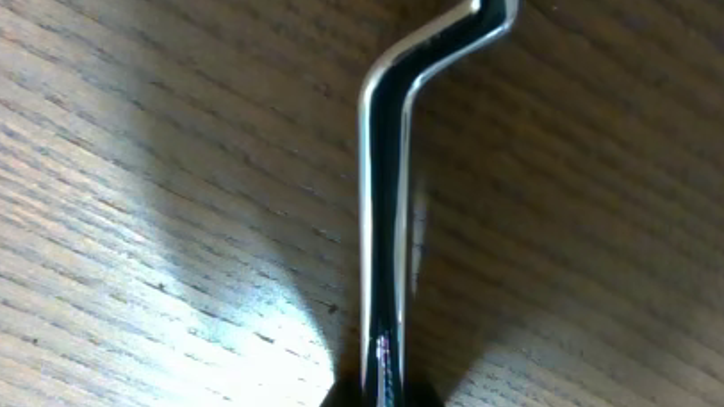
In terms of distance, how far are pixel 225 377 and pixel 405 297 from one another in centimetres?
3.4

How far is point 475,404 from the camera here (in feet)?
0.316

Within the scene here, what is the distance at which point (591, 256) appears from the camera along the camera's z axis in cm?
8.1

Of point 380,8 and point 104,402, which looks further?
point 104,402

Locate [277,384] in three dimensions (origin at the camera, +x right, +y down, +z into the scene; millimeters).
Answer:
(-14, 30, 97)

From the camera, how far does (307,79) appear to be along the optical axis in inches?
2.81

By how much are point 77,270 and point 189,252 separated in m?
0.018

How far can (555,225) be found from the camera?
0.079m

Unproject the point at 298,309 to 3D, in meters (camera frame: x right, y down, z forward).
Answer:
(-0.010, 0.016, 0.089)

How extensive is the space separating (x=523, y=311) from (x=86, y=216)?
6.5 cm

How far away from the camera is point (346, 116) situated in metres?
0.073

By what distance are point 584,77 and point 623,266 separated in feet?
0.097

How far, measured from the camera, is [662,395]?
93 mm

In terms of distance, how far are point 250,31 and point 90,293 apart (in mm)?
49

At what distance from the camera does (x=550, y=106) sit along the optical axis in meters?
0.071

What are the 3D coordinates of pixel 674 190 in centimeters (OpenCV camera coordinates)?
(4.2, -0.2, 7.5)

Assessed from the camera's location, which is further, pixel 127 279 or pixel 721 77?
pixel 127 279

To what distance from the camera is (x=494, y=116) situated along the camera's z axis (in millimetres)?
72

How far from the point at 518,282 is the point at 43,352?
0.077 m

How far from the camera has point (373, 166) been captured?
7.5 centimetres

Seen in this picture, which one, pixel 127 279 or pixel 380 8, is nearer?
pixel 380 8
